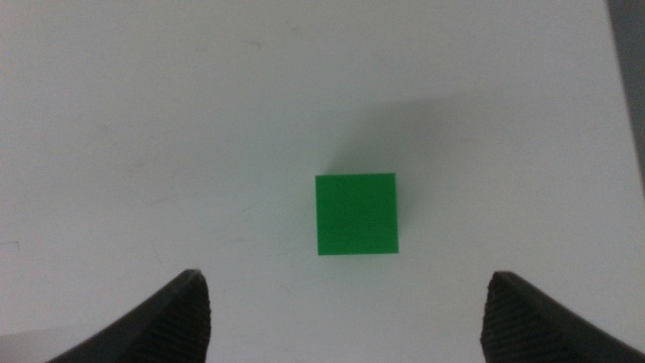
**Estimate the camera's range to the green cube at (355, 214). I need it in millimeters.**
~266 millimeters

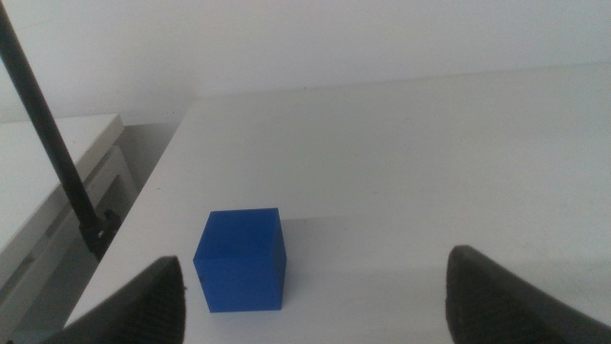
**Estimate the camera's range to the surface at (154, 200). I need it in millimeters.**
~406 millimeters

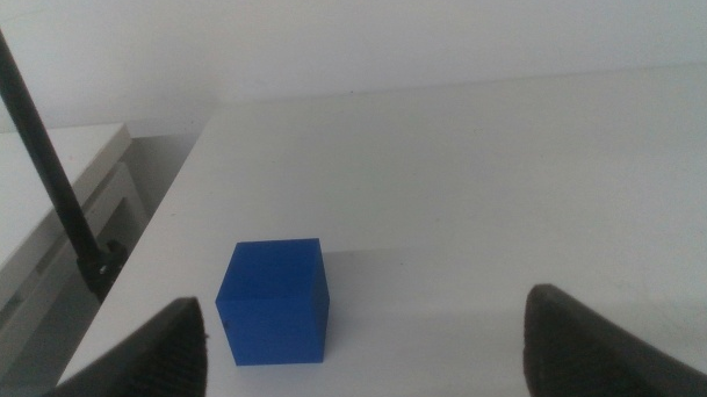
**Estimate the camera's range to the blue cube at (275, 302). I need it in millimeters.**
~252 millimeters

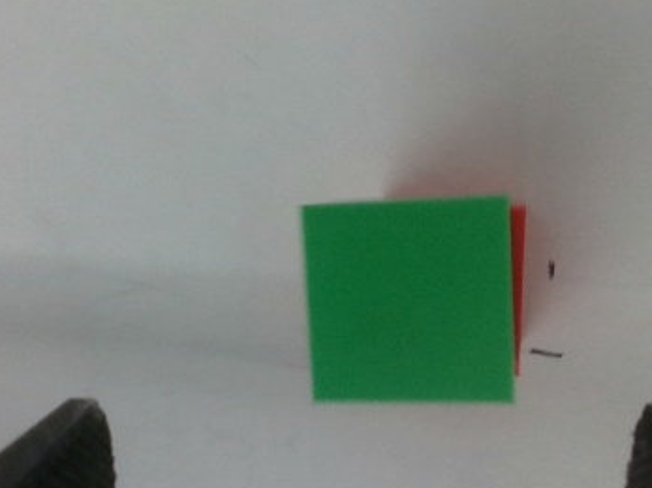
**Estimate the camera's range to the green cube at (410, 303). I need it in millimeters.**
~221 millimeters

